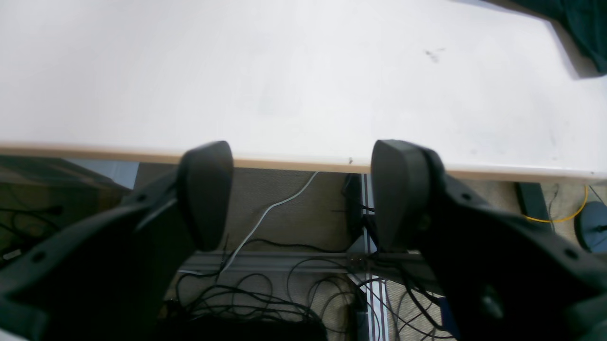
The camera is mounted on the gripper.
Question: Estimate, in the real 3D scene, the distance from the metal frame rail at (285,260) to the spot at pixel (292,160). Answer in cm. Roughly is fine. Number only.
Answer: 71

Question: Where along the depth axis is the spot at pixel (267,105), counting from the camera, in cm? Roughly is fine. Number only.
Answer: 21

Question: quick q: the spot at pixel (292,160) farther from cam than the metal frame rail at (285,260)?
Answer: no

